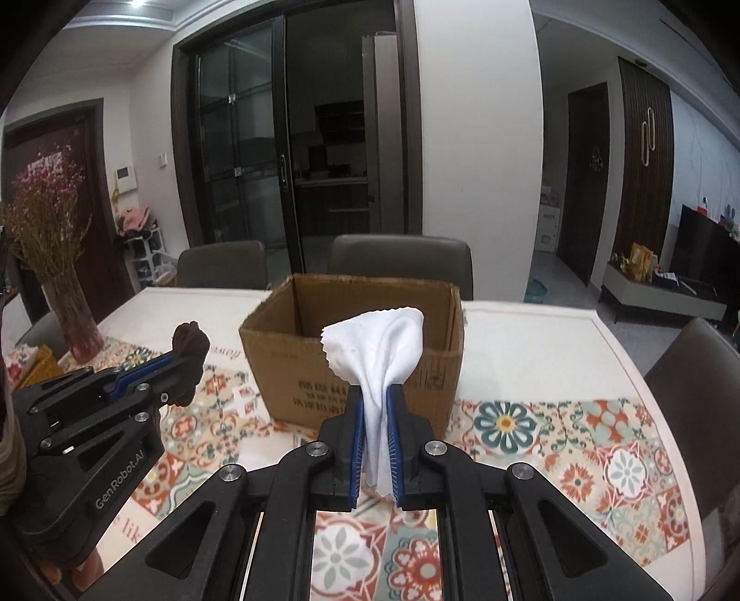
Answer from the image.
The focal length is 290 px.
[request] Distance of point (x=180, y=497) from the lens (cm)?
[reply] 23.5
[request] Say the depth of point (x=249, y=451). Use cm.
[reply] 30.5
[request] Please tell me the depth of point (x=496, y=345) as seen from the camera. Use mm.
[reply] 476
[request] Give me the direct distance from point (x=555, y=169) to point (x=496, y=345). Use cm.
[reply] 349.8
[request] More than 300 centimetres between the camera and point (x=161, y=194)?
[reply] No.
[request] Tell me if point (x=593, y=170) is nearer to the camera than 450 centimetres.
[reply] Yes.
